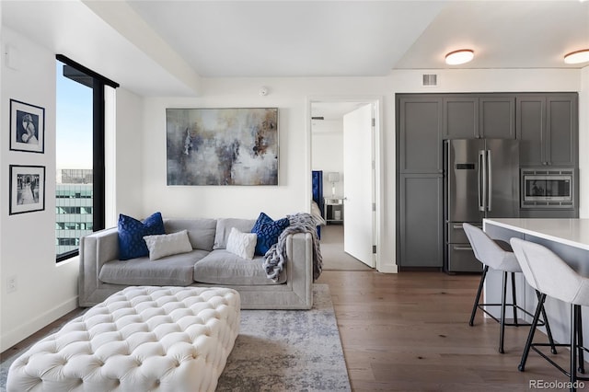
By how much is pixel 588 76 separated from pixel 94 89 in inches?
237

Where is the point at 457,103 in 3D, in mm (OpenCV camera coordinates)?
(2150, -1217, 4277)

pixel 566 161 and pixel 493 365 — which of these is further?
pixel 566 161

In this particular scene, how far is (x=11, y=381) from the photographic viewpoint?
1414 mm

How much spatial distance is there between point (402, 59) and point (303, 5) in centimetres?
190

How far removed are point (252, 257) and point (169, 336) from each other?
5.34 feet

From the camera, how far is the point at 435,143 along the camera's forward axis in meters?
4.29

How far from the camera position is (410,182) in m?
4.30

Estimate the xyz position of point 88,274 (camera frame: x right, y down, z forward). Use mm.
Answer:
(-1932, 739, 3053)

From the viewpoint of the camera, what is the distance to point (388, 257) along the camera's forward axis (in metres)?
4.30

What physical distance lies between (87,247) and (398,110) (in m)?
3.88

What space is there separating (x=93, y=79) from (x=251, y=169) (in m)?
1.99

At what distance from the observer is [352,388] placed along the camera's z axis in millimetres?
1911

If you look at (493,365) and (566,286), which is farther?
(493,365)

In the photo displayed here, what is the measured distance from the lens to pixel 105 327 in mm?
1729

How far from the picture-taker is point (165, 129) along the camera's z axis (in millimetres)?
4301

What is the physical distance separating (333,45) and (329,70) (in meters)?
0.74

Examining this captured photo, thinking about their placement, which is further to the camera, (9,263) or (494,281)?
(494,281)

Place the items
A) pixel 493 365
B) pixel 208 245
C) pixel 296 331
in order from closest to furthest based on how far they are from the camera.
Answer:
pixel 493 365 → pixel 296 331 → pixel 208 245

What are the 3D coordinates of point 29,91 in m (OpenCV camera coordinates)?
(-2.08, -0.82, 2.55)

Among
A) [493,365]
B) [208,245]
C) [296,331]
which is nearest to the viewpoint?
[493,365]

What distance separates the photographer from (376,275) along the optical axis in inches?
164

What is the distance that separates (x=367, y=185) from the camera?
447 cm
